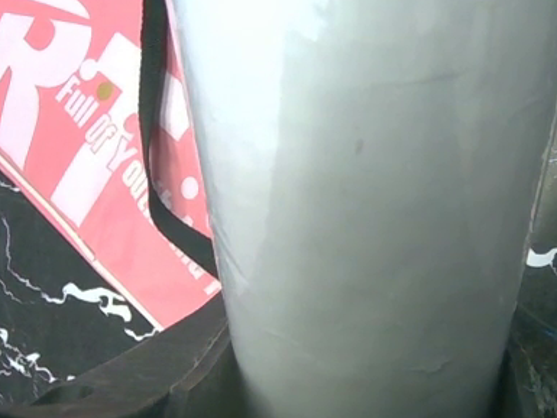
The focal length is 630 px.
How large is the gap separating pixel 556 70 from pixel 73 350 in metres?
0.359

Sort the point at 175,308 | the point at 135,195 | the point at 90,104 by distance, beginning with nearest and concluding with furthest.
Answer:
1. the point at 175,308
2. the point at 135,195
3. the point at 90,104

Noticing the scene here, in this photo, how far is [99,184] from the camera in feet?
1.205

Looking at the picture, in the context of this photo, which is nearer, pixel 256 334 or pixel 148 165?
pixel 256 334

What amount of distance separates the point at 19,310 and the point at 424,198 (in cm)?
38.1

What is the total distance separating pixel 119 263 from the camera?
1.157 feet

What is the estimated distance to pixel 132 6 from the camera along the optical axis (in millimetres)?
374

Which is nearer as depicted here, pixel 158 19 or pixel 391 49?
pixel 391 49

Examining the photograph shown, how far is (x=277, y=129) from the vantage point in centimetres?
6.7

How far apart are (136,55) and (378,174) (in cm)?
32.5

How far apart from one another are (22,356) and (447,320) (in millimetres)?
370

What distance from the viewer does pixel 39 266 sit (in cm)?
40.1

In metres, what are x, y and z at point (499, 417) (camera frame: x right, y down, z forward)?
(0.037, 0.035, 0.101)

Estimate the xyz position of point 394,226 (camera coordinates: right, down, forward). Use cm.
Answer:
(1.3, 0.2, 7.0)

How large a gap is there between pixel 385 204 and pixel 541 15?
0.026m

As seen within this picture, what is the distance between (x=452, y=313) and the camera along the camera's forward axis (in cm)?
7.8

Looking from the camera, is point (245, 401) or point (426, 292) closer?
point (426, 292)

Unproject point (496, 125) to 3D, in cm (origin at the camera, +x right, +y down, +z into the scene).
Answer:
(2.4, -0.9, 6.5)

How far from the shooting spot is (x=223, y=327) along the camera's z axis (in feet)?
0.350

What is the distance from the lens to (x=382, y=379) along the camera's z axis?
8.3cm

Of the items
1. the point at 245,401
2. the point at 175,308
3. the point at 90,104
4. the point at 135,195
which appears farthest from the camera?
the point at 90,104

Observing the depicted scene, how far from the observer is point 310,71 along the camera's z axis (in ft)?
0.203
